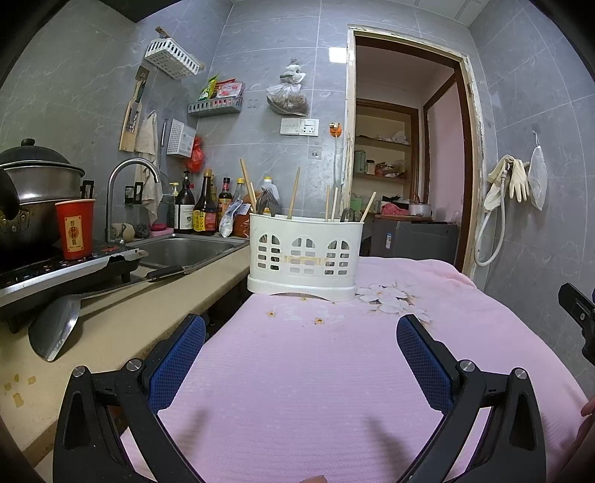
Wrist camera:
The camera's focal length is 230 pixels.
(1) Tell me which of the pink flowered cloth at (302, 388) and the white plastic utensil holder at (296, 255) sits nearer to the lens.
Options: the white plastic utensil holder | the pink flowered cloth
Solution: the pink flowered cloth
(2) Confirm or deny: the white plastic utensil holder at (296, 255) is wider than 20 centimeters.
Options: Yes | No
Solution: No
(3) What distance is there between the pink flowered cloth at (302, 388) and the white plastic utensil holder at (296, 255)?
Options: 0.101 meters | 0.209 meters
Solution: 0.209 meters
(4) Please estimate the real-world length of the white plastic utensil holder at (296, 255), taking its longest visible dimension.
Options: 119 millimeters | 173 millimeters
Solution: 173 millimeters
